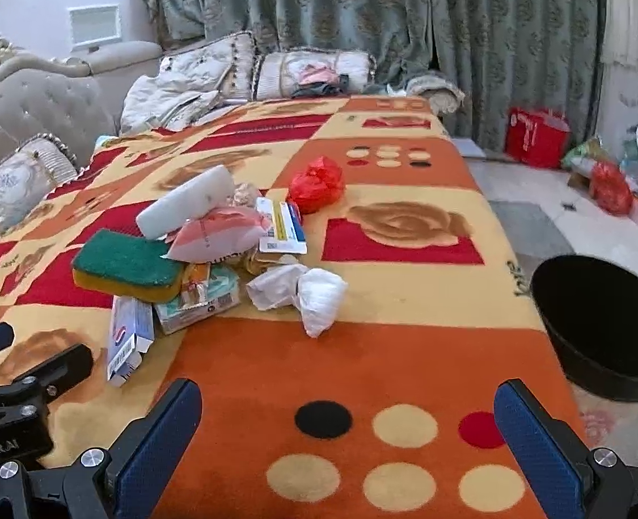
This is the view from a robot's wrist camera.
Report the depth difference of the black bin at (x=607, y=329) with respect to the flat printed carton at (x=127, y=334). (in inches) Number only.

3.7

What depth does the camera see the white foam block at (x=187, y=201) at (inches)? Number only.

10.4

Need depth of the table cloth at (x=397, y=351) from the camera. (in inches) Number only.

9.7

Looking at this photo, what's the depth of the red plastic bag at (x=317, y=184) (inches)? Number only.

16.2

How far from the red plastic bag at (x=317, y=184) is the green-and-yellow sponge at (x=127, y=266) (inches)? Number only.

9.4

